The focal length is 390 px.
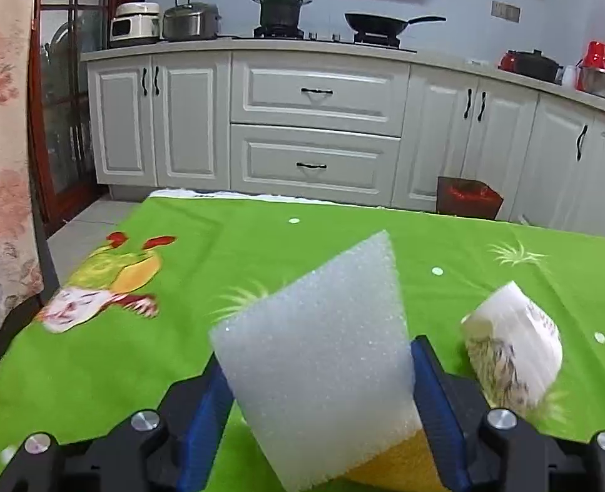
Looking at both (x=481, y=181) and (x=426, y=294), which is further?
(x=481, y=181)

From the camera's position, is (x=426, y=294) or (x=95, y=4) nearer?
(x=426, y=294)

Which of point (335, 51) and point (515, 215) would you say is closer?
point (335, 51)

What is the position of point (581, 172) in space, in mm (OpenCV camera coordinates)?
(948, -257, 1050)

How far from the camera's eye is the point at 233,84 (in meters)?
1.521

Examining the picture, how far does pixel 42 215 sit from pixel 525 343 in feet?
6.585

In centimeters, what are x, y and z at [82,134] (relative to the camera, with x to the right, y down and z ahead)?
(-122.7, -61.9, 183.5)

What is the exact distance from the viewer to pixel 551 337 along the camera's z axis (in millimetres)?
186

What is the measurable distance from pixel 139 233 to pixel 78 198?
1786 mm

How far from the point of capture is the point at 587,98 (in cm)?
97.0

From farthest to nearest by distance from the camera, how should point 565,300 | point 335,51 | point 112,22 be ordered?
point 112,22
point 335,51
point 565,300

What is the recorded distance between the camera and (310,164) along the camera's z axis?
1653 millimetres

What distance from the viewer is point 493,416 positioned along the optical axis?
0.072 metres

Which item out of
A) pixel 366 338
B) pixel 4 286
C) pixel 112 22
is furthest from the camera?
pixel 112 22

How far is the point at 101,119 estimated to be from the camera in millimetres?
1651

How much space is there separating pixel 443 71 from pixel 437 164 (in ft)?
1.332

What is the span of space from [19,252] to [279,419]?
0.630m

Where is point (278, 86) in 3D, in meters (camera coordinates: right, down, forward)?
(-0.104, -0.659, 1.506)

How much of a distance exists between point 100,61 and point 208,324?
1.809m

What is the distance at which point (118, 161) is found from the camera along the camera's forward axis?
5.765ft

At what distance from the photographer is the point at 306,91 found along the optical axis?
4.932 feet

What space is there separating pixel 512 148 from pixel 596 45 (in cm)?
62.3

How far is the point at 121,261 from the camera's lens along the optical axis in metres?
0.311
